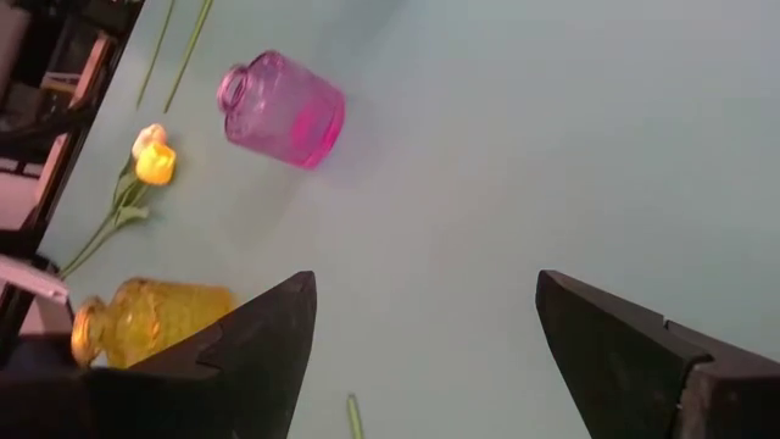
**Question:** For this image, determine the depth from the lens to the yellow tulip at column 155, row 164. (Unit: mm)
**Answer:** 413 mm.

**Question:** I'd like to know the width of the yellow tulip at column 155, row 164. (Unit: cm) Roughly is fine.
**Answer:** 4 cm.

